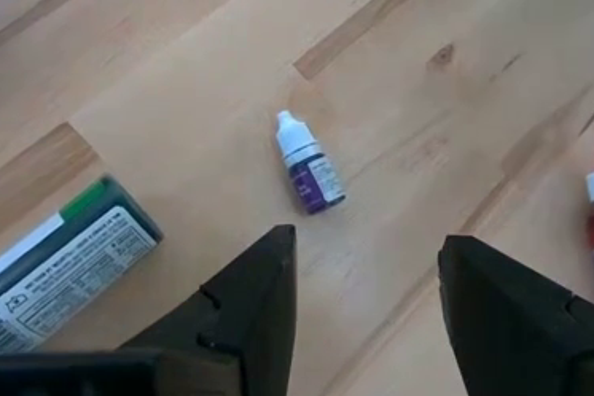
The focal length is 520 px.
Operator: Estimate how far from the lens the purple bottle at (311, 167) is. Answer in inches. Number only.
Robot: 8.9
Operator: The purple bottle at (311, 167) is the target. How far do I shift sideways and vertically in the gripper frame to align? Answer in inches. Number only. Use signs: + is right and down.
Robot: (-0.7, 0.9)
